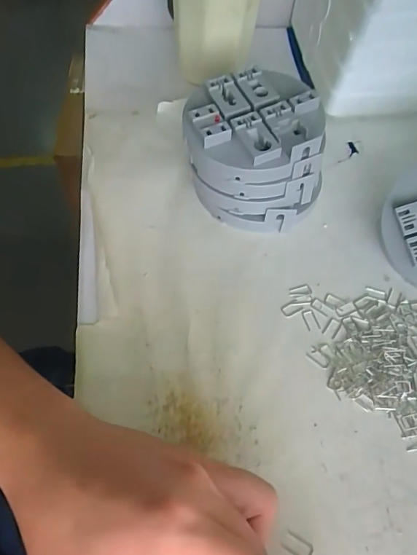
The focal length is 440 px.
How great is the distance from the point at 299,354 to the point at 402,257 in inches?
4.21

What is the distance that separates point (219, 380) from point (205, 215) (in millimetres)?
137

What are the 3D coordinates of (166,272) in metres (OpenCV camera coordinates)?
(-0.031, -0.004, 0.328)

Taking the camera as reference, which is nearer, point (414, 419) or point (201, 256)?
point (414, 419)

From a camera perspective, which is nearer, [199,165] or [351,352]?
[351,352]

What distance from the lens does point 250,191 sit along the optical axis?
317mm

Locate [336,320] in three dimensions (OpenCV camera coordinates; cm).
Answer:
(9.2, 3.1, 31.6)

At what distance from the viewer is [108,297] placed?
313 mm

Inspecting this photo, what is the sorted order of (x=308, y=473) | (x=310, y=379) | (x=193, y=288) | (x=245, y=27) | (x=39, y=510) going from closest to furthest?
(x=39, y=510)
(x=308, y=473)
(x=310, y=379)
(x=193, y=288)
(x=245, y=27)

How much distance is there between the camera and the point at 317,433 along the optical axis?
0.27 m

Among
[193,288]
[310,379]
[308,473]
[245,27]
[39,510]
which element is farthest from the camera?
[245,27]

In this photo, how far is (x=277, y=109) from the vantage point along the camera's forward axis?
0.32m

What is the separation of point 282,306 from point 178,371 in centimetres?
8.9

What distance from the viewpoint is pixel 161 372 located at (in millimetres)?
288

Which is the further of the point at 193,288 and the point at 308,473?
the point at 193,288

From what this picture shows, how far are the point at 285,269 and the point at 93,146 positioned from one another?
200mm

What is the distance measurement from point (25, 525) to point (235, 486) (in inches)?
3.87

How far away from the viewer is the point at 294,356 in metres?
0.30

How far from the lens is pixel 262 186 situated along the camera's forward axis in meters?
0.31

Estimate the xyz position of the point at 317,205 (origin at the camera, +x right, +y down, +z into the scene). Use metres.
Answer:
(0.090, -0.059, 0.363)

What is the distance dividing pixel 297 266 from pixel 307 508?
0.16 metres

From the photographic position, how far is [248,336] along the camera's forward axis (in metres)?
0.30

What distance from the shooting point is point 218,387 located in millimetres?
285
